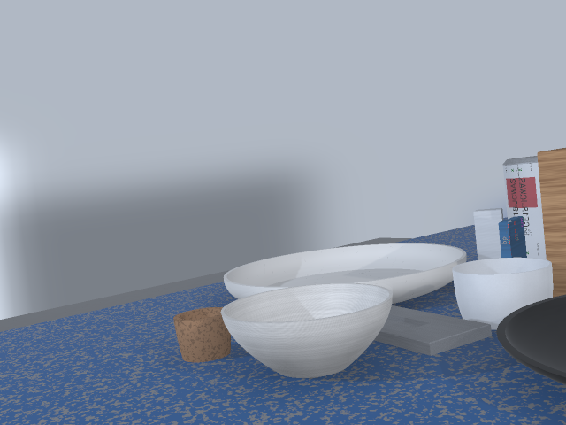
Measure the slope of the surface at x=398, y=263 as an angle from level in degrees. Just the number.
32
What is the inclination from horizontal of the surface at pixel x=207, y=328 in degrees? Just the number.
87
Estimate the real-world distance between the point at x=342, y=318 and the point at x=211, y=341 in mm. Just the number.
123
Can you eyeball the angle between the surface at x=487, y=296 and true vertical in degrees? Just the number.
4
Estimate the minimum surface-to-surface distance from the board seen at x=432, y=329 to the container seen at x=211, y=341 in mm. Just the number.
81
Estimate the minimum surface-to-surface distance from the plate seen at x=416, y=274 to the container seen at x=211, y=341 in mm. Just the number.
72
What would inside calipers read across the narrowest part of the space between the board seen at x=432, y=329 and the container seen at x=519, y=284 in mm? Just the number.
7
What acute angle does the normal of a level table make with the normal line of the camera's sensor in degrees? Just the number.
86
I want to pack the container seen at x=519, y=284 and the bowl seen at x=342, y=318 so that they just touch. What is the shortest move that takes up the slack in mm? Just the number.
67
